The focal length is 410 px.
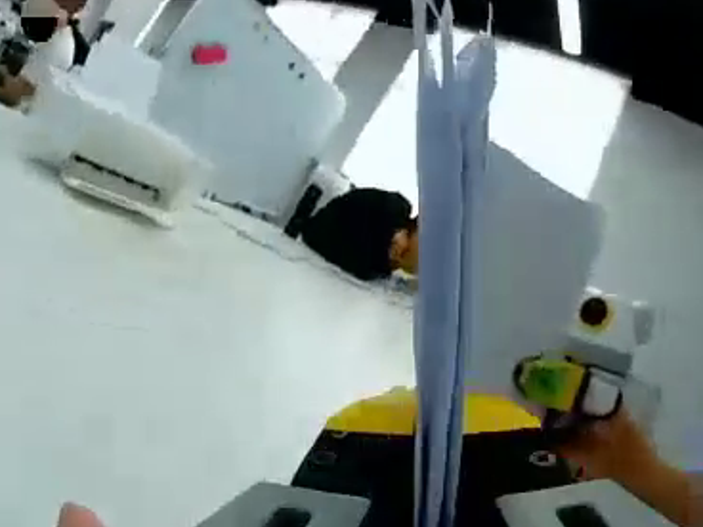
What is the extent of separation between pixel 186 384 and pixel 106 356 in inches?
3.31

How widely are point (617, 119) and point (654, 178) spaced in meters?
0.52

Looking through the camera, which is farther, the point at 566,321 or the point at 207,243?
the point at 207,243

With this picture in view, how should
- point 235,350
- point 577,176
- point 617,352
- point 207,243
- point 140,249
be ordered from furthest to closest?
point 577,176
point 207,243
point 140,249
point 235,350
point 617,352

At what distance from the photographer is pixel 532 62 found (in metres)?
2.65

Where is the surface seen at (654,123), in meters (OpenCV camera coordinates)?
(2.122, -0.944, 2.124)

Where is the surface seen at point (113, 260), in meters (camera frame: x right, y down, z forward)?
(-0.331, 0.008, 0.488)

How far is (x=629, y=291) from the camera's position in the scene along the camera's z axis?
2.11 m

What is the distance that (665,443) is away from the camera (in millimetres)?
1772

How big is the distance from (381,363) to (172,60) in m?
0.95

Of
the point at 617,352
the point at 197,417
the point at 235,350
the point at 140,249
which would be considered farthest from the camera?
the point at 140,249

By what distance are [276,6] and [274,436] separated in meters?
5.04

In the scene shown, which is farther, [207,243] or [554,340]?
[207,243]

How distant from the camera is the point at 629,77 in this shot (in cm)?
222.8

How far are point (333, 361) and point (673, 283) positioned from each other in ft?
7.93

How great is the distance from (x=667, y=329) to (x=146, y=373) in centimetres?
267.4

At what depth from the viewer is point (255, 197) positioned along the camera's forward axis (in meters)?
1.53

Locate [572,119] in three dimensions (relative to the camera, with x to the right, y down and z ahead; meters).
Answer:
(1.568, -1.013, 2.435)

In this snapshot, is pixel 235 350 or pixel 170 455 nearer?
pixel 170 455

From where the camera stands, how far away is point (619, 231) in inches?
86.16

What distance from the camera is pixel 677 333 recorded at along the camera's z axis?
6.175ft

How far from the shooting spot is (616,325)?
0.838 feet

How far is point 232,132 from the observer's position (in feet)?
4.18
